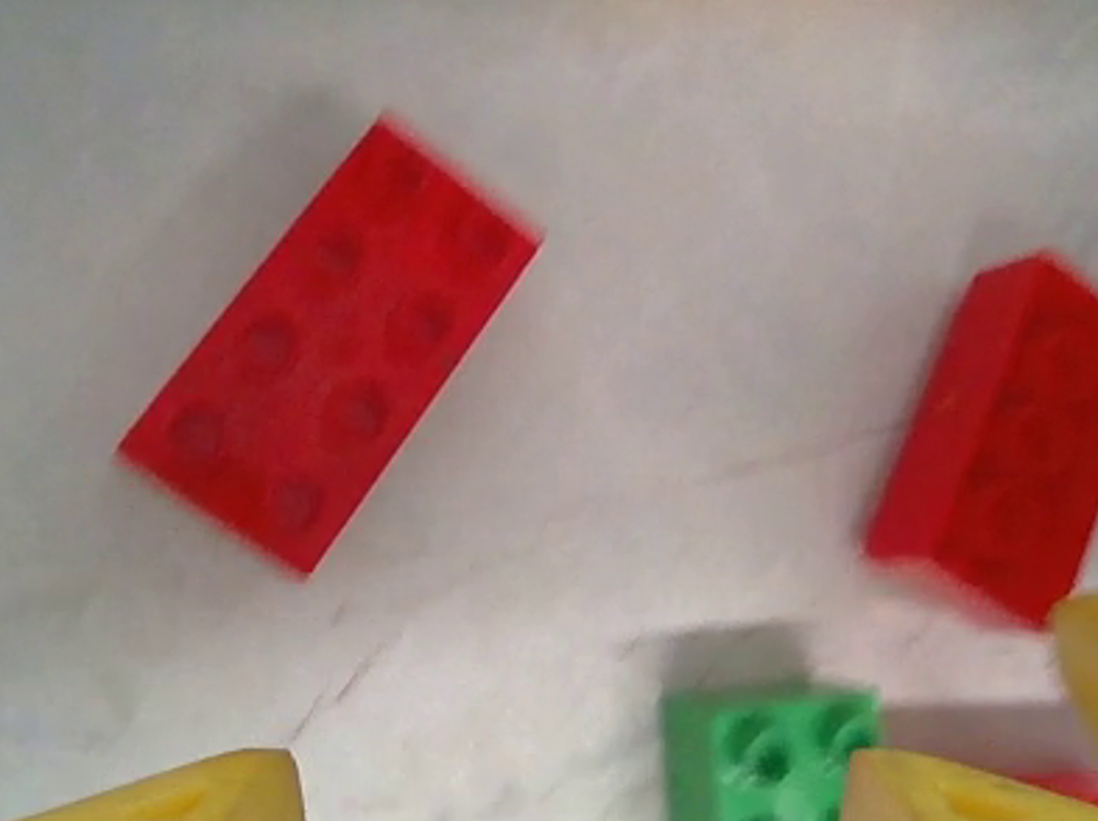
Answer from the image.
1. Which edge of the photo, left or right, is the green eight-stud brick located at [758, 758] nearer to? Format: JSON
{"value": "right"}
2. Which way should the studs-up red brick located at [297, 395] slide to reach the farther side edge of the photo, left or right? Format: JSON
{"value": "right"}
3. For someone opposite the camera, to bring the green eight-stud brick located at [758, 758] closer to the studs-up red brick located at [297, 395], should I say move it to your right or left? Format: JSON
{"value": "right"}
